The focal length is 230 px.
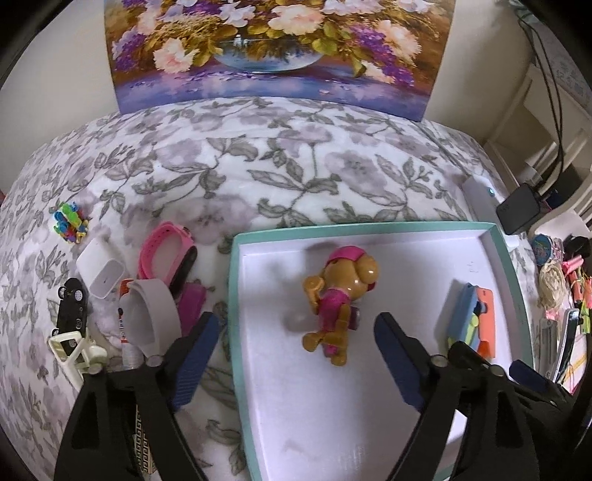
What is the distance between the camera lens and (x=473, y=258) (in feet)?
0.663

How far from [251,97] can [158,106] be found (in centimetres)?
18.1

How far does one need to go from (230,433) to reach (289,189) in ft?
0.726

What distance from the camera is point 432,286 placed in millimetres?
183

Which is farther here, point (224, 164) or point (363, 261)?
point (224, 164)

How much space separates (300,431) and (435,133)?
0.474 m

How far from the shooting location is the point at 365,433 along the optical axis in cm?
12.7

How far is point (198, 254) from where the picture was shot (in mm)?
183

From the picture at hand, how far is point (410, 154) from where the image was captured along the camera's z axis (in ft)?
0.885

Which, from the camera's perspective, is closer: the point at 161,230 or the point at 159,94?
the point at 161,230

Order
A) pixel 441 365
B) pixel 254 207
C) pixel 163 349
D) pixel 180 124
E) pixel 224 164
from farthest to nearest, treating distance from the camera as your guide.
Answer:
pixel 180 124 → pixel 224 164 → pixel 254 207 → pixel 163 349 → pixel 441 365

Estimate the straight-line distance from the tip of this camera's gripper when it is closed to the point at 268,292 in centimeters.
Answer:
4.7

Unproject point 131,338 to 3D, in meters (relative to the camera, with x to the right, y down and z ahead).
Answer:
(-0.117, 0.060, 0.123)

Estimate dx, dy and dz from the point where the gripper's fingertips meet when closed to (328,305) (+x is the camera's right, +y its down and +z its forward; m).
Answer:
(0.020, -0.004, 0.004)

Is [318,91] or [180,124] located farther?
[318,91]

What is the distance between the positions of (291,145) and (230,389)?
25.4 cm

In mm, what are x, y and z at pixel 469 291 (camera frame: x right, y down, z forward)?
(165, 35, 167)

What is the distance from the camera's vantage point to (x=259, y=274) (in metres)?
0.177

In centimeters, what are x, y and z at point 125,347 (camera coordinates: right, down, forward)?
(-13.0, 7.2, 12.8)

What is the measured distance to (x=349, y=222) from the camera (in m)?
0.206

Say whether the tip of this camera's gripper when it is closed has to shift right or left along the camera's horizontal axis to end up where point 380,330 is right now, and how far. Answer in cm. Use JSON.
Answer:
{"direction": "right", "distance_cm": 4.3}

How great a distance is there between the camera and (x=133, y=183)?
8.38 inches

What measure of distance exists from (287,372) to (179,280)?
10.8cm

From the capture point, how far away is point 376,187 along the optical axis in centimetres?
23.2

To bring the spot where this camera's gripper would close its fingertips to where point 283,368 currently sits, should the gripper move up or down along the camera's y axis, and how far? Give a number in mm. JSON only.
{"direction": "down", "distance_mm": 47}

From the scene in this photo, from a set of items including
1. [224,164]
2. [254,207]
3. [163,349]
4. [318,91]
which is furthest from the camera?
[318,91]

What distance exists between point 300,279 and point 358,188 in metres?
0.120
